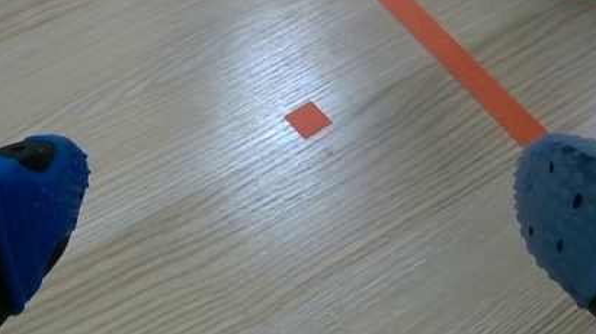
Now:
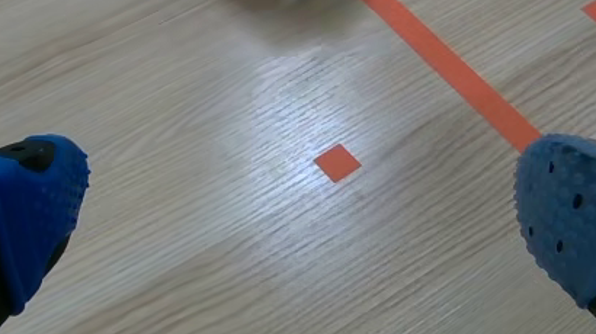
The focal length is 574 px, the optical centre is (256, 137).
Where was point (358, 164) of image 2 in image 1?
[328, 121]
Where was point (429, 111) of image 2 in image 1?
[401, 70]
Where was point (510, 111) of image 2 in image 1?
[482, 72]
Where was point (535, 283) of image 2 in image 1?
[498, 239]
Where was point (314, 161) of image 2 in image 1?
[285, 118]
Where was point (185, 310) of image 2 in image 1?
[151, 261]
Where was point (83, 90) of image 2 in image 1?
[53, 44]
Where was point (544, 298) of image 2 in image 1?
[506, 253]
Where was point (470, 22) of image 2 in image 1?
out of view
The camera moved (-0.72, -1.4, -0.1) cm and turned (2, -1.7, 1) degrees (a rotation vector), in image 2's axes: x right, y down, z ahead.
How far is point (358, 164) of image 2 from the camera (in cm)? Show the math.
Match in image 1: (328, 121)
Lens distortion: small
Without the rotation = (328, 121) rotated by (-2, 1.7, -1) degrees = (345, 140)
Disparity in y = 140 - 164 = -24 px
Pixels from centre = 140 - 137 = 3 px
Depth = (focal length × move down - pixels from centre × move ahead) / disparity = (574 × (-1.4) - 3 × (-0.1)) / (-24) = (-803.6 - (-0.3)) / (-24) = -803.3 / (-24) = 33.5 cm
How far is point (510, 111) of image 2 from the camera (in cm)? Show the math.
Match in image 1: (482, 72)
Lens distortion: small
Without the rotation = (482, 72) rotated by (-2, 1.7, -1) degrees = (500, 87)
Disparity in y = 87 - 111 = -24 px
Pixels from centre = 87 - 137 = -50 px
Depth = (focal length × move down - pixels from centre × move ahead) / disparity = (574 × (-1.4) - (-50) × (-0.1)) / (-24) = (-803.6 - 5) / (-24) = -808.6 / (-24) = 33.7 cm
